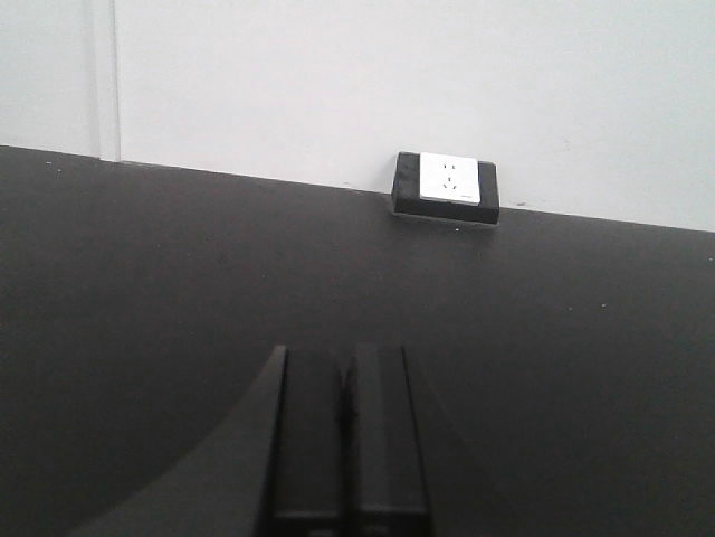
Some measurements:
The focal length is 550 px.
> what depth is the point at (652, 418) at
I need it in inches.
It's roughly 16.4 inches from the lens.
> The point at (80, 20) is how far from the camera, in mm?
I'd say 766 millimetres.
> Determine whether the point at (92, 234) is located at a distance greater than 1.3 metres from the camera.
No
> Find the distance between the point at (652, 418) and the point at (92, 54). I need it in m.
0.797 metres
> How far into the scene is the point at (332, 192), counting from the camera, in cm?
Around 82.2 centimetres.
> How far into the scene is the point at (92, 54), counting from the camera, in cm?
Its depth is about 78.3 centimetres.
